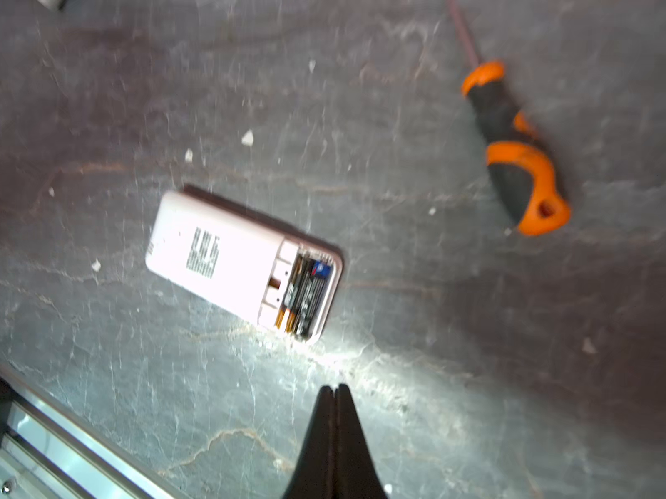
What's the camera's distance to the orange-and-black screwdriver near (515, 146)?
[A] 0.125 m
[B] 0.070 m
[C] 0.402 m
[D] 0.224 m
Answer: [A]
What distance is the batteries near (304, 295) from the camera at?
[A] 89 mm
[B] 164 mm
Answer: [B]
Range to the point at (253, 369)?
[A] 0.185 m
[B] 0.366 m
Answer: [A]
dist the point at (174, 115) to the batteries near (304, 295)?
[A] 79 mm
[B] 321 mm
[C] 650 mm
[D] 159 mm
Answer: [D]
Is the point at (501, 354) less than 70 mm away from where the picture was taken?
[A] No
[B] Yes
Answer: [A]
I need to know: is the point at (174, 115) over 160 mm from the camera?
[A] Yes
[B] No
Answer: [A]
